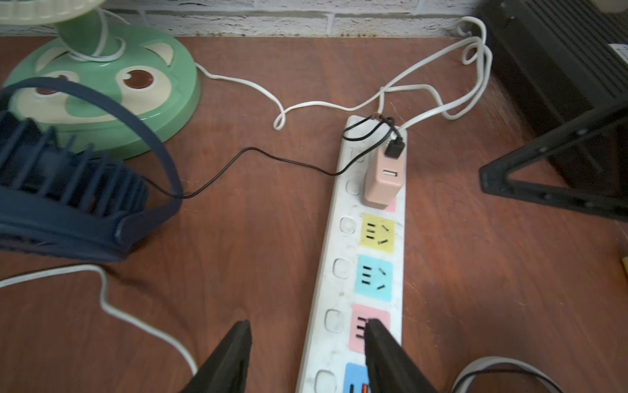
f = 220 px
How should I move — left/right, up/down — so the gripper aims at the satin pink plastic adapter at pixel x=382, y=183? 63 mm right, 13 mm up
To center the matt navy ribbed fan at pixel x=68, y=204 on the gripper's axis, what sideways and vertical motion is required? 152 mm left, 23 mm up
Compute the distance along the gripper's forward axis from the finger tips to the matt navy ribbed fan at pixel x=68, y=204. roughly 59 mm
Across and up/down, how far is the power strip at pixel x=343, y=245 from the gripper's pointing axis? 31 mm right, 43 mm down
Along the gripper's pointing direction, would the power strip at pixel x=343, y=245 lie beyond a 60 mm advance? yes
